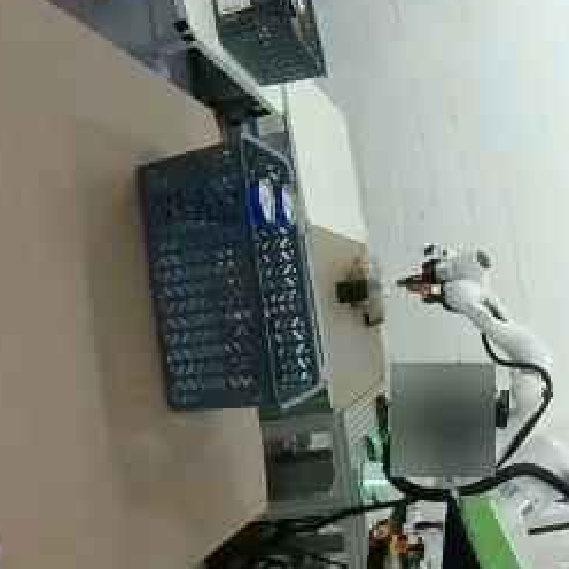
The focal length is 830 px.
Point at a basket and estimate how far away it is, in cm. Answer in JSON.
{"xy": [228, 274], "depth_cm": 84.7}
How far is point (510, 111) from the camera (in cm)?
447.6
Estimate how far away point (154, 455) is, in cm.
85.4
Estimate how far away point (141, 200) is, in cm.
90.9
